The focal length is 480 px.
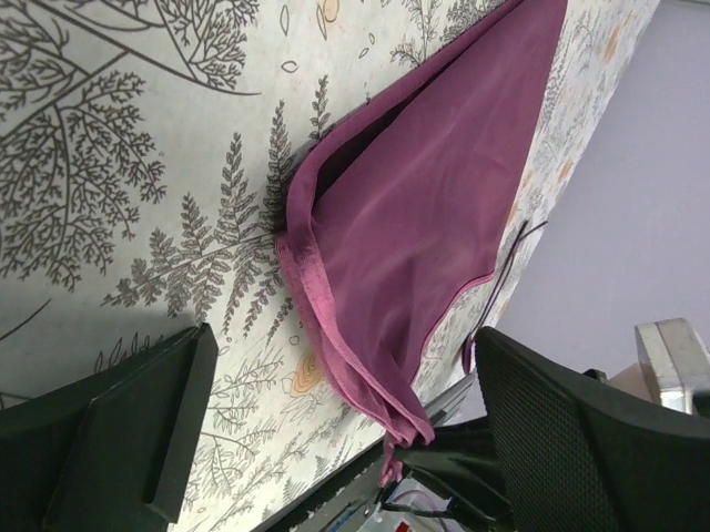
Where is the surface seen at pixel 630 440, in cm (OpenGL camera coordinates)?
(3.9, -2.5, -6.7)

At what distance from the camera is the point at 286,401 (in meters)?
0.229

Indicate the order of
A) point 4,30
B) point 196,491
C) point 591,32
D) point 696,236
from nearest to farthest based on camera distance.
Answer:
1. point 4,30
2. point 196,491
3. point 591,32
4. point 696,236

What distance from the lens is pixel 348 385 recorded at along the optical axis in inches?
8.59

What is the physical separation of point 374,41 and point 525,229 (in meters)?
0.506

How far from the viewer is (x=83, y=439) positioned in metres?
0.076

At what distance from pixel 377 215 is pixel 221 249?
7.7 centimetres

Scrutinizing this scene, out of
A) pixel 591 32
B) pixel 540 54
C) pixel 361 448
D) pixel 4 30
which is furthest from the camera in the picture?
pixel 591 32

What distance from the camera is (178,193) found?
0.118m

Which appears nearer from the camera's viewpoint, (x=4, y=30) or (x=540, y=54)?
(x=4, y=30)

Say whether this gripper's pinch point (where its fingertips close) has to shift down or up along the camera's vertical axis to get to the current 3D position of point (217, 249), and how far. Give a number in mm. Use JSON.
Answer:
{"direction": "up", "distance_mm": 25}

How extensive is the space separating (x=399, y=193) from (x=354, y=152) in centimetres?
3.8

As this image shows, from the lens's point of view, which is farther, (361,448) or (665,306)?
(665,306)

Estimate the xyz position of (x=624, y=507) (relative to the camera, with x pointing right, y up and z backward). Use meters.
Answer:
(0.039, -0.035, -0.069)

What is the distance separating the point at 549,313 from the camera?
84.9 cm

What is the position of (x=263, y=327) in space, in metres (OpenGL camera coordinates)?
(-0.035, -0.023, -0.180)

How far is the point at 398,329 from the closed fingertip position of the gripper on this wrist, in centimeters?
13.4

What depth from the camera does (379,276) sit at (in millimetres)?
230

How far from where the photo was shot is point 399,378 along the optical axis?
0.847 ft

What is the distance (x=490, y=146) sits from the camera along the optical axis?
286mm

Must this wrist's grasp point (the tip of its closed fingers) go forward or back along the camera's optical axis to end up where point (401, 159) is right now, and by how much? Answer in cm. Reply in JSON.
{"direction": "forward", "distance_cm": 3.9}

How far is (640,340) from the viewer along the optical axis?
0.238 m

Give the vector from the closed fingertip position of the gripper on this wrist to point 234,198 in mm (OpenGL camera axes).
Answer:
(-30, 39, 13)

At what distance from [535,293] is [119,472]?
0.854 metres

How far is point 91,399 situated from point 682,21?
3.266 feet

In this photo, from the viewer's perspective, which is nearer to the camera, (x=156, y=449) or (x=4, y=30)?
(x=4, y=30)

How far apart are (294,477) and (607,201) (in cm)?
74.0
